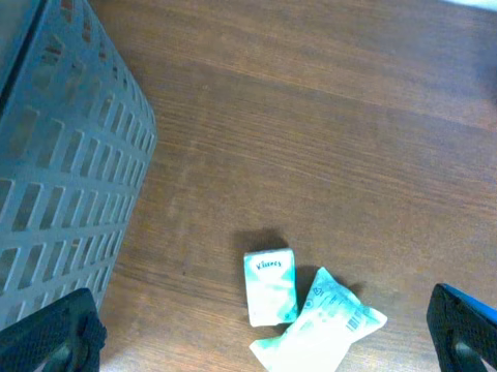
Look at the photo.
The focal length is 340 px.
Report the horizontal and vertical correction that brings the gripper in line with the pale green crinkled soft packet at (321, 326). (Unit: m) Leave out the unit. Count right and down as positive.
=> (0.060, 0.213)
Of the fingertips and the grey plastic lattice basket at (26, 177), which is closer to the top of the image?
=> The grey plastic lattice basket at (26, 177)
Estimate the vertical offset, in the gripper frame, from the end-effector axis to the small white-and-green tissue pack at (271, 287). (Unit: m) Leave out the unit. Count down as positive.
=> 0.176
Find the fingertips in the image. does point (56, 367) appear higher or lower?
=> Lower
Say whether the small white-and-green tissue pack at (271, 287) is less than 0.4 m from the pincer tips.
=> Yes
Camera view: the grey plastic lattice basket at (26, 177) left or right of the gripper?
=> left
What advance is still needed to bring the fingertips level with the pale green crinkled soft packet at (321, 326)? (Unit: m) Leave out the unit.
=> 0.180
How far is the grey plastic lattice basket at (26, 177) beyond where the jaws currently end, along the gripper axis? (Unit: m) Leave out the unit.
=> 0.091
